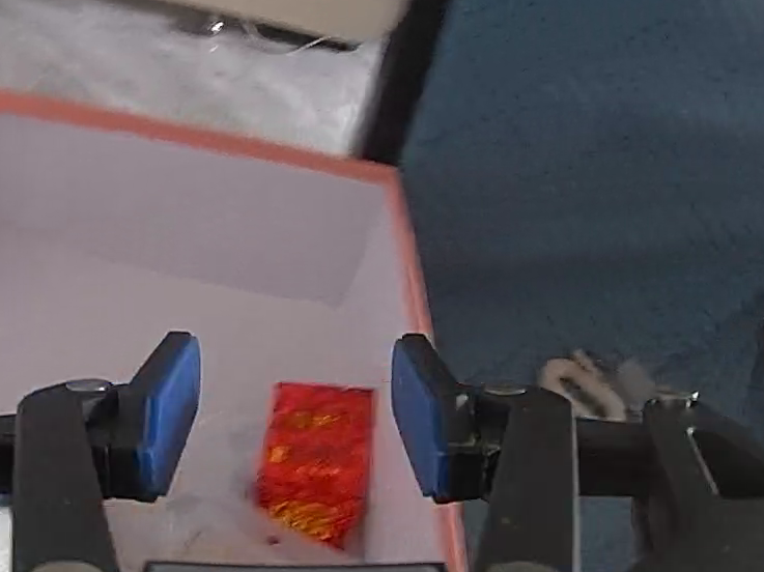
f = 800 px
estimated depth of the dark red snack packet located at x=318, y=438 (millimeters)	419
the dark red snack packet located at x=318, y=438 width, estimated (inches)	2.3
